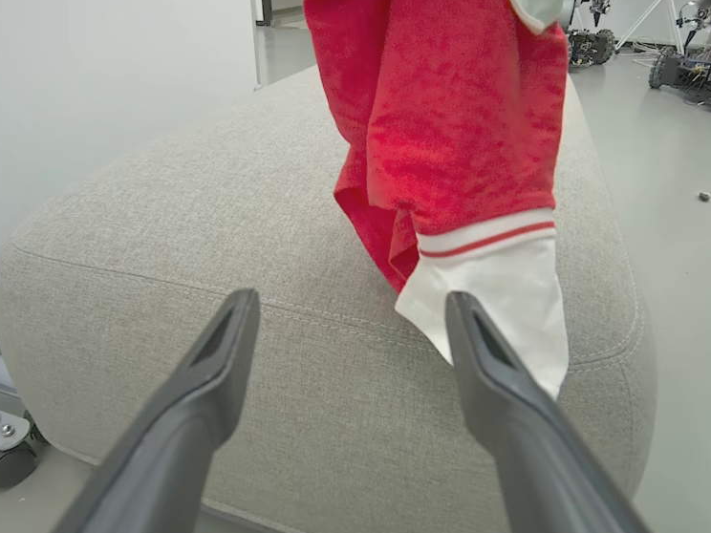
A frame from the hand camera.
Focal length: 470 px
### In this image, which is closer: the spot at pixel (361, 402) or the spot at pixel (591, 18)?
The spot at pixel (361, 402)

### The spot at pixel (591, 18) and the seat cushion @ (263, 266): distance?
2.827 m

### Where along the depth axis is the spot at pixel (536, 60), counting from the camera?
0.222 m

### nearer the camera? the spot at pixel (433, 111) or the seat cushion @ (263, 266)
The spot at pixel (433, 111)

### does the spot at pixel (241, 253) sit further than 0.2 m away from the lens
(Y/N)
Y

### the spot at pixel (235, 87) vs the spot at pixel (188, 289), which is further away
The spot at pixel (235, 87)

